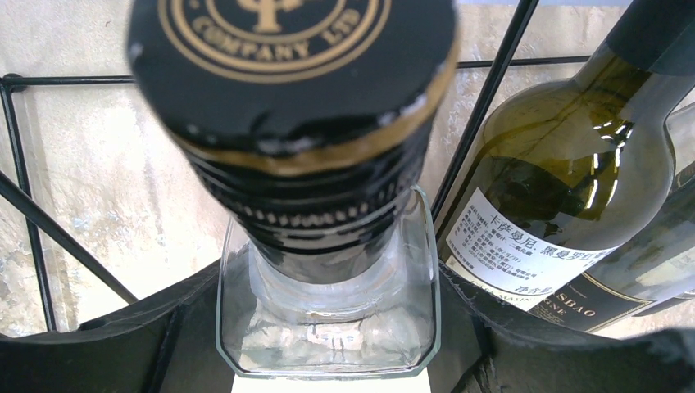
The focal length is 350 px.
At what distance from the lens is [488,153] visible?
0.141 m

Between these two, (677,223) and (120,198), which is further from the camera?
(120,198)

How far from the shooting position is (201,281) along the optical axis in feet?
0.341

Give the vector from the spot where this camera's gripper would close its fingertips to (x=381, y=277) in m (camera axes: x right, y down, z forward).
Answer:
(0.016, -0.002, -0.049)

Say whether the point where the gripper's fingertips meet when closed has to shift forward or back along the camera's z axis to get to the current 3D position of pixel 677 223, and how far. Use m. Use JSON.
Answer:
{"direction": "forward", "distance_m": 0.026}

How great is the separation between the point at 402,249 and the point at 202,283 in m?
0.059

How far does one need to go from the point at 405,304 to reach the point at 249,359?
4.6cm

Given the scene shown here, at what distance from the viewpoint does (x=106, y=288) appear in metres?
0.269

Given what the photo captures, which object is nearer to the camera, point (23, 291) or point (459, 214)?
point (459, 214)

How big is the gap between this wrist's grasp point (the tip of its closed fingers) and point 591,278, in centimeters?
16.0

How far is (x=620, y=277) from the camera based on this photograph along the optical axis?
0.197 metres

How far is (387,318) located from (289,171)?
6.7 cm

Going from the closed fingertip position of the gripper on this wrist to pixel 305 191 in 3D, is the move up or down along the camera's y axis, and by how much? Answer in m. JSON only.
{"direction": "up", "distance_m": 0.025}

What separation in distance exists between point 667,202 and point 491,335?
0.167m

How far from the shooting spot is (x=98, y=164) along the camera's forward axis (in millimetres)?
257

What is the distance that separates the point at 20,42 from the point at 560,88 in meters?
0.325

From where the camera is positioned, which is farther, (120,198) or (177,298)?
(120,198)

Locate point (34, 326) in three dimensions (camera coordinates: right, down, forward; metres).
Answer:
(-0.238, 0.096, 0.263)

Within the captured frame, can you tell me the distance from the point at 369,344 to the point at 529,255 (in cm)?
8.3

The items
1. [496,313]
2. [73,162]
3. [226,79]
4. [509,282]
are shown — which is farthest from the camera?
[73,162]

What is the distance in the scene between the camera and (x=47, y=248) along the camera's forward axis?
0.257m

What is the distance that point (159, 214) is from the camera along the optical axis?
269 mm

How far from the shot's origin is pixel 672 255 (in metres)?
0.183

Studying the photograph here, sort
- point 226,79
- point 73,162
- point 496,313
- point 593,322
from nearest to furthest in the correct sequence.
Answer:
point 226,79 < point 496,313 < point 593,322 < point 73,162

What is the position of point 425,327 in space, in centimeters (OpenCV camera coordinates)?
(2.1, 3.7, 9.9)

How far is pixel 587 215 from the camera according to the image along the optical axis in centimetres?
12.7

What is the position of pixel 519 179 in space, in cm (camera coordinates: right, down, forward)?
(6.3, -0.7, 13.2)
